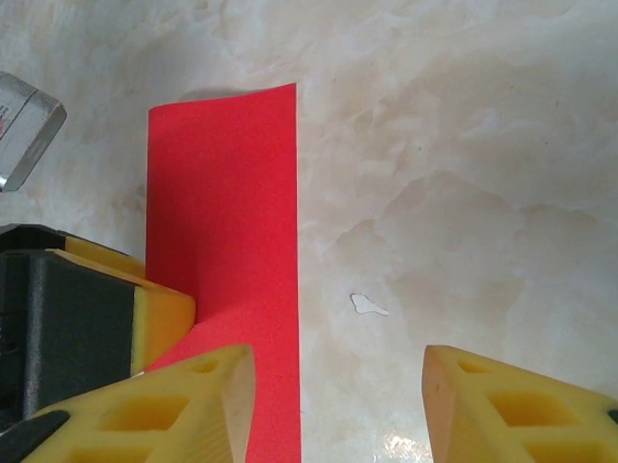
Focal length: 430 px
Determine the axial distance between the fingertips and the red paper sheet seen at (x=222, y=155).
about 5.1 in
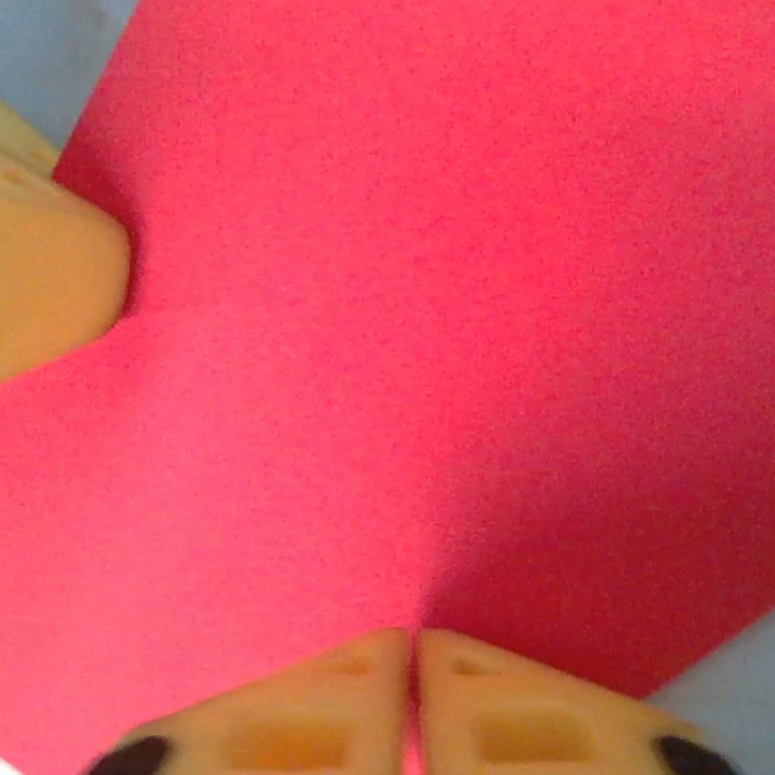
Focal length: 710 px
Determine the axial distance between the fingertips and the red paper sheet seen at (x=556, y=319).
about 0.2 in
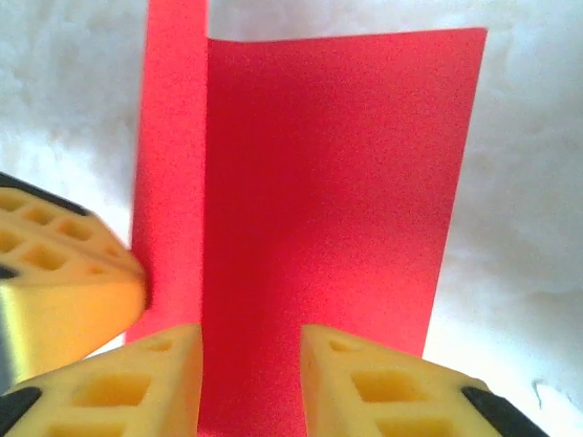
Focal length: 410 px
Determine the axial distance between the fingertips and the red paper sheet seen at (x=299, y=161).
about 2.8 in
